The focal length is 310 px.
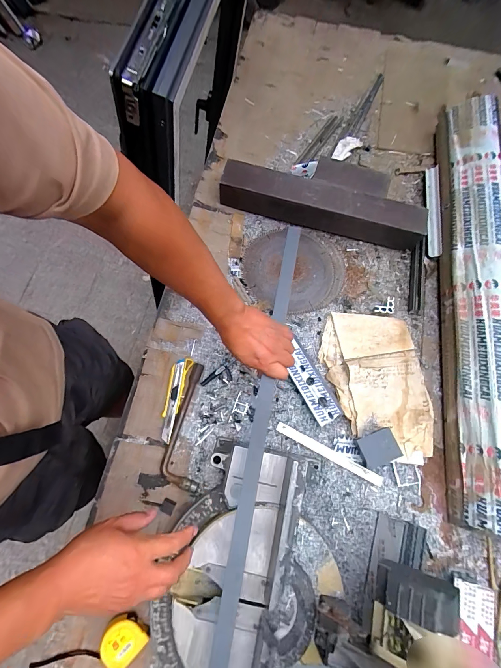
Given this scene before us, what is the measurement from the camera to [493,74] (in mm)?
1025

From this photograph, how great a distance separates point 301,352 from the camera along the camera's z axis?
724mm

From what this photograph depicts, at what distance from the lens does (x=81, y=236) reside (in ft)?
4.854

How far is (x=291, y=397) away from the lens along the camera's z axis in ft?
2.309

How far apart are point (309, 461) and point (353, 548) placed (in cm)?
17.3

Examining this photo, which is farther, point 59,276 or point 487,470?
point 59,276

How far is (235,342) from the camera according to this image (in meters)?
0.516

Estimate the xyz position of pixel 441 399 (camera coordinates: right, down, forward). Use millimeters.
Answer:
(435, 150, 710)

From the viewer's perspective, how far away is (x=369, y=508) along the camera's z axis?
2.057 feet

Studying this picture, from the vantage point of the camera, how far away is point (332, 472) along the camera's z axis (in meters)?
0.645

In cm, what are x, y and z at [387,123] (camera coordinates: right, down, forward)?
(42.3, -65.1, 96.0)

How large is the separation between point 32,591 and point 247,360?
0.376 m

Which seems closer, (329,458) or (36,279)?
(329,458)

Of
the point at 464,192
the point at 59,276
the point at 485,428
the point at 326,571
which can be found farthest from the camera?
the point at 59,276

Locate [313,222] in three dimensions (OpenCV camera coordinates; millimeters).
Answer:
(164, -289, 808)

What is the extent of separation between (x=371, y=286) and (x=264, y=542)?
0.628 meters

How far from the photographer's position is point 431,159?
3.015 feet

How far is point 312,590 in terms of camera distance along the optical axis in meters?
0.516

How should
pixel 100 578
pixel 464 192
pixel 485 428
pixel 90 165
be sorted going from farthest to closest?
1. pixel 464 192
2. pixel 485 428
3. pixel 100 578
4. pixel 90 165

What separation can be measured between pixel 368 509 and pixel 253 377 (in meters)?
0.352

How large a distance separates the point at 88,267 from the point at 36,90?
1382 millimetres

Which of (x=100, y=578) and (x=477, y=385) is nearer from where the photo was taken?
(x=100, y=578)

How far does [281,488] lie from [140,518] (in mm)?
250
